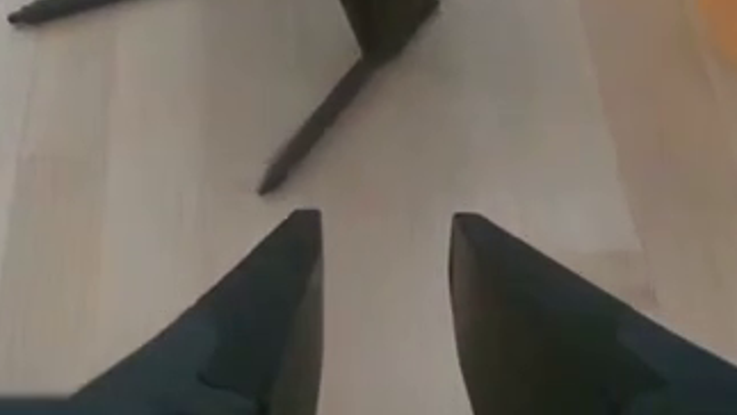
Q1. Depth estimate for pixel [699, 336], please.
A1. 31.2 cm

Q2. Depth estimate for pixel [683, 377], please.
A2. 6.5 cm

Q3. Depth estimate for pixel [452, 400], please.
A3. 30.7 cm

